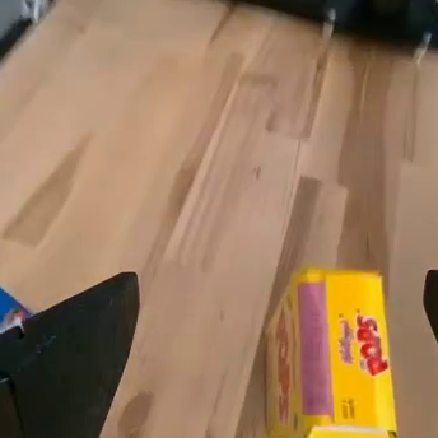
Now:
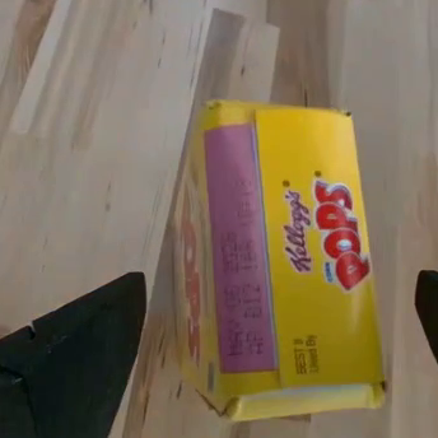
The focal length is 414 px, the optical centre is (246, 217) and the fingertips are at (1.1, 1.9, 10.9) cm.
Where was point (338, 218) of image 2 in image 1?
[369, 336]
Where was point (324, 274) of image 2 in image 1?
[359, 366]
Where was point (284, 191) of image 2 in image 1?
[339, 319]
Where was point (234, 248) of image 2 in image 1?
[311, 348]
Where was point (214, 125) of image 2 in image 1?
[304, 281]
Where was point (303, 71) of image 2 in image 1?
[365, 222]
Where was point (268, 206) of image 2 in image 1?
[330, 327]
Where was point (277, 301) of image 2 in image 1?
[333, 377]
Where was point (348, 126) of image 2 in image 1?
[378, 284]
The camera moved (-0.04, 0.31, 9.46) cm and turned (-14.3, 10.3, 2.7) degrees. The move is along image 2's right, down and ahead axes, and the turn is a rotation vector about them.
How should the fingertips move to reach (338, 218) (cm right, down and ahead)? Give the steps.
In image 1: (369, 336)
Lens distortion: small
Without the rotation = (369, 336) rotated by (14.3, -10.3, -2.7) degrees = (291, 223)
Shift in x = 291 - 338 = -47 px
Pixels from centre = 291 - 246 = 45 px
Depth = (focal length * move right - pixels from centre * move ahead) / shift = (414 * (-0.04) - 45 * 9.46) / (-47) = (-16.56 - 425.7) / (-47) = -442.26 / (-47) = 9.4 cm
Right of the camera = (x - centre x) * depth / focal length = (338 - 246) * 9.4 / 414 = 2.1 cm
Down from the camera = (y - centre y) * depth / focal length = (218 - 217) * 9.4 / 414 = 0.0 cm
From the fingertips = (right, down, depth) - fingertips = (2.1, 0.0, 9.4) - (1.1, 1.9, 10.9) = (1.0, -1.9, -1.5) cm
If I closed now, would that point be between the fingertips? no
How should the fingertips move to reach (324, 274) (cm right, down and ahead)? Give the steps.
In image 1: (359, 366)
Lens distortion: small
Without the rotation = (359, 366) rotated by (14.3, -10.3, -2.7) degrees = (282, 251)
Shift in x = 282 - 324 = -42 px
Pixels from centre = 282 - 246 = 36 px
Depth = (focal length * move right - pixels from centre * move ahead) / shift = (414 * (-0.04) - 36 * 9.46) / (-42) = (-16.56 - 340.56) / (-42) = -357.12 / (-42) = 8.5 cm
Right of the camera = (x - centre x) * depth / focal length = (324 - 246) * 8.5 / 414 = 1.6 cm
Down from the camera = (y - centre y) * depth / focal length = (274 - 217) * 8.5 / 414 = 1.2 cm
From the fingertips = (right, down, depth) - fingertips = (1.6, 1.2, 8.5) - (1.1, 1.9, 10.9) = (0.5, -0.7, -2.4) cm
If I closed now, would that point be between the fingertips? maybe
